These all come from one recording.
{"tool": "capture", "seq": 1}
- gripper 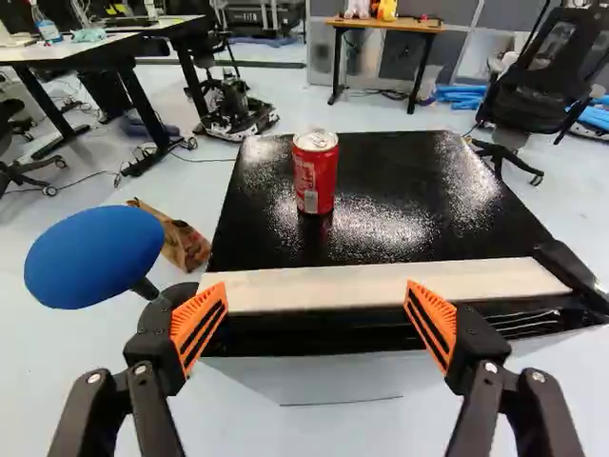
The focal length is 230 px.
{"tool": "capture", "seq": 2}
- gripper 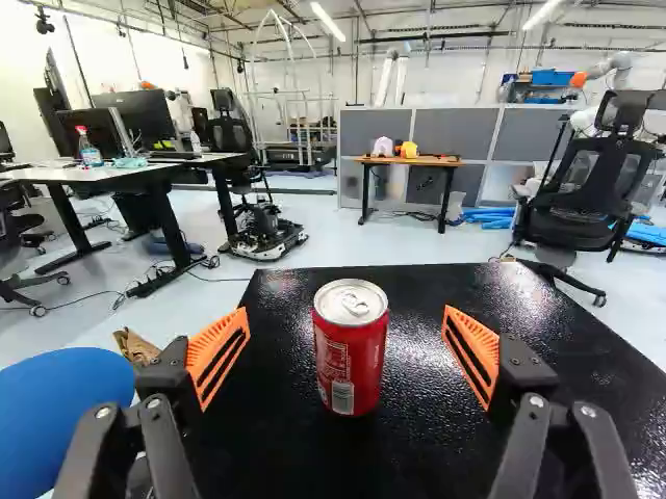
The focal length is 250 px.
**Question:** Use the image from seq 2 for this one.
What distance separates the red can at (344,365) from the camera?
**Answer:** The red can at (344,365) sits 18.1 centimeters from the camera.

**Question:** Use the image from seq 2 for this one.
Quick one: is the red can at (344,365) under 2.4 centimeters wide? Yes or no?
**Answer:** no

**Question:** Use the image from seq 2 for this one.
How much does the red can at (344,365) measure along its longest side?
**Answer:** The longest visible dimension of the red can at (344,365) is 11.3 centimeters.

